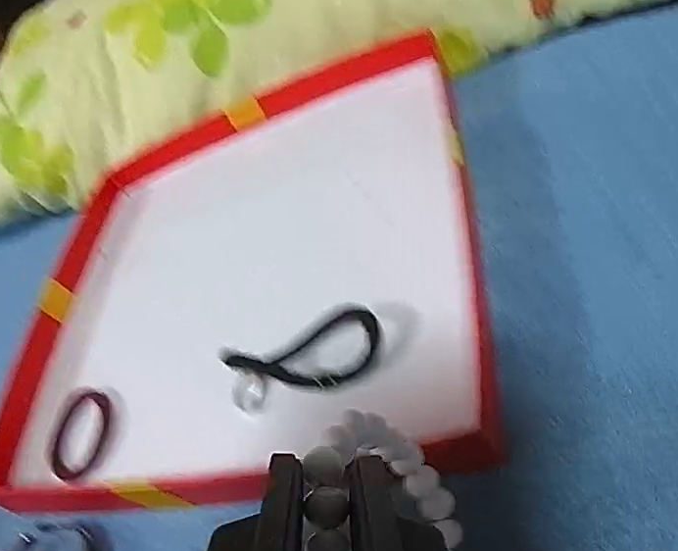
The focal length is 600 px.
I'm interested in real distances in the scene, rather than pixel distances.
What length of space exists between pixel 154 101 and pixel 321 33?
136 mm

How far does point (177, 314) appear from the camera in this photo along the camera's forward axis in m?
0.317

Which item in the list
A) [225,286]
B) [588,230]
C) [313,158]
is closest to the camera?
[588,230]

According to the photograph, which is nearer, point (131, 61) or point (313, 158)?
point (313, 158)

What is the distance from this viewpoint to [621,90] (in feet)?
0.940

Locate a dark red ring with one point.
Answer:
(83, 434)

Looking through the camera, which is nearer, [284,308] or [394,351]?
[394,351]

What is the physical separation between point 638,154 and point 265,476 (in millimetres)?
215

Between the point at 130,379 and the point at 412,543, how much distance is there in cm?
24.3

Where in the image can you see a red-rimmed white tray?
(468, 272)

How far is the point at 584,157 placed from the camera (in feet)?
0.876

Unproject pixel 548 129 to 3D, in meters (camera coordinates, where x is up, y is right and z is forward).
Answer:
(0.075, 0.107, 0.291)

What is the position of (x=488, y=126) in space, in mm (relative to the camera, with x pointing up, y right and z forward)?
(81, 81, 313)

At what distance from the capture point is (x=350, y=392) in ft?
0.765

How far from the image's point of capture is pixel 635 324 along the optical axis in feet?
0.661

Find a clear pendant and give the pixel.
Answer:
(251, 392)

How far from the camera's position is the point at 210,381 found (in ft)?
0.893

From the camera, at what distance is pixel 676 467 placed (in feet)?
0.528

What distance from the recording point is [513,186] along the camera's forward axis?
274mm

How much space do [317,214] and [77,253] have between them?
0.609 ft

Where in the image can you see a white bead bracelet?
(426, 496)
